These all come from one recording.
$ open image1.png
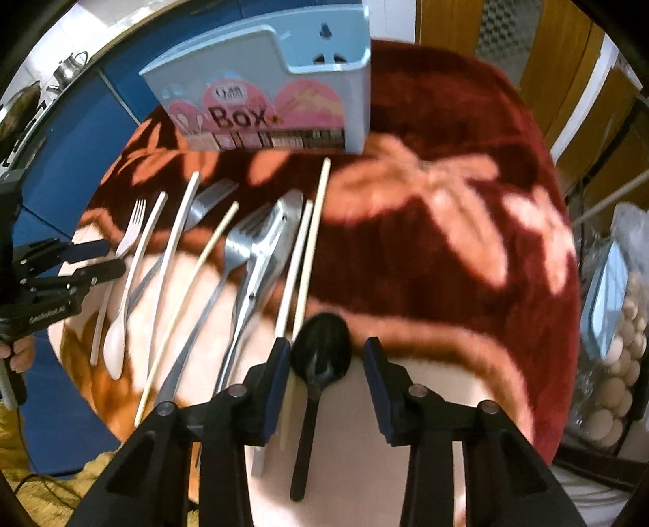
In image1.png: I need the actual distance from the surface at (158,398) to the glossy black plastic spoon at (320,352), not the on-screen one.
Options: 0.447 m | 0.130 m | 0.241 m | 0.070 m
0.130 m
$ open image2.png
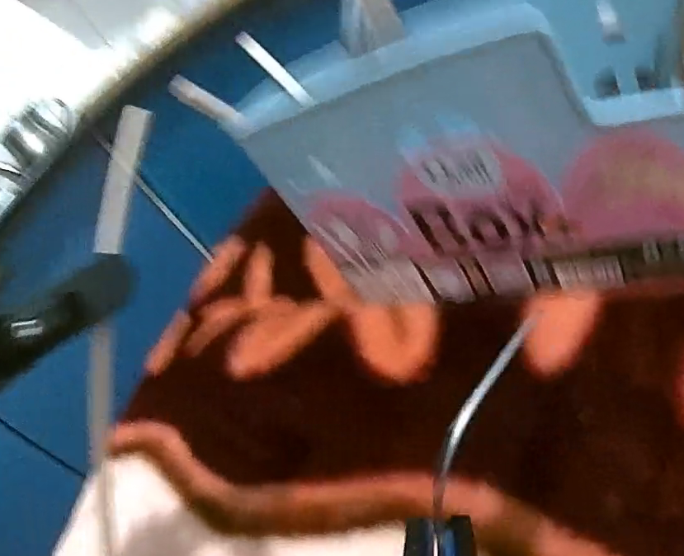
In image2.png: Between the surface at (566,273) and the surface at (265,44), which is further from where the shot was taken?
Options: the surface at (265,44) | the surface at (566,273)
the surface at (265,44)
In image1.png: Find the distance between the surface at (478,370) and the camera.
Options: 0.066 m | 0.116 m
0.116 m
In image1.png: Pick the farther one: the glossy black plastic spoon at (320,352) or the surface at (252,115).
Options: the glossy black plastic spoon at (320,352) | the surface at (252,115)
the surface at (252,115)
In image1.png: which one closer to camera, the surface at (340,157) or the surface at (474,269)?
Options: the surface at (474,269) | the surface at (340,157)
the surface at (474,269)
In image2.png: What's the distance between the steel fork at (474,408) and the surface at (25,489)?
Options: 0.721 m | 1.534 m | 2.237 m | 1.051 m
0.721 m
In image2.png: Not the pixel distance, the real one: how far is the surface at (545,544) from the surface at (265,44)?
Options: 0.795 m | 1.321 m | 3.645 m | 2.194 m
0.795 m
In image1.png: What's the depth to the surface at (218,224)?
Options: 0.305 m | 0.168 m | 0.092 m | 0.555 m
0.168 m
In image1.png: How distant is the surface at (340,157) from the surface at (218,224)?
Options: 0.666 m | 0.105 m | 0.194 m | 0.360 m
0.105 m
